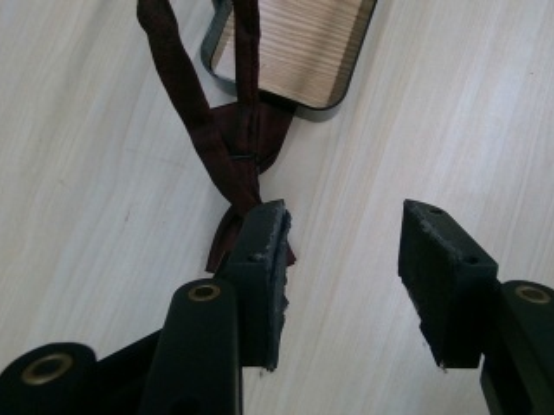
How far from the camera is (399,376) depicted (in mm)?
255

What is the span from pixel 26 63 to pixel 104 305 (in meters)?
0.182

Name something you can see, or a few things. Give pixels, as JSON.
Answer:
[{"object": "dark bow tie", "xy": [234, 147]}]

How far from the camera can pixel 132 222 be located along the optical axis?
0.273 metres

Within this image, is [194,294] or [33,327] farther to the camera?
[33,327]

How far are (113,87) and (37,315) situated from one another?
0.168m

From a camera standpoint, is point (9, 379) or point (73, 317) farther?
point (73, 317)

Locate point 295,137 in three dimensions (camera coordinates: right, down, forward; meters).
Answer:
(0.014, -0.050, 0.270)

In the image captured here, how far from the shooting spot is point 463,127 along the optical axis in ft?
0.863

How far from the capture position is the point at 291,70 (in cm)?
26.4

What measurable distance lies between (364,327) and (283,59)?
0.197 m

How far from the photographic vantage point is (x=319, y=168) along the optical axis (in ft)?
0.877

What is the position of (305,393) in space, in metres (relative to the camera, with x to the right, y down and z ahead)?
(0.020, 0.129, 0.259)

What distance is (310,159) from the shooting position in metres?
0.268

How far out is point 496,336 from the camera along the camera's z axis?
0.222 feet

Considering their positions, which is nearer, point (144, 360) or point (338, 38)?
point (144, 360)

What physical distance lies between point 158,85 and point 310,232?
152mm

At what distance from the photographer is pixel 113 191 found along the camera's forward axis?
0.904ft
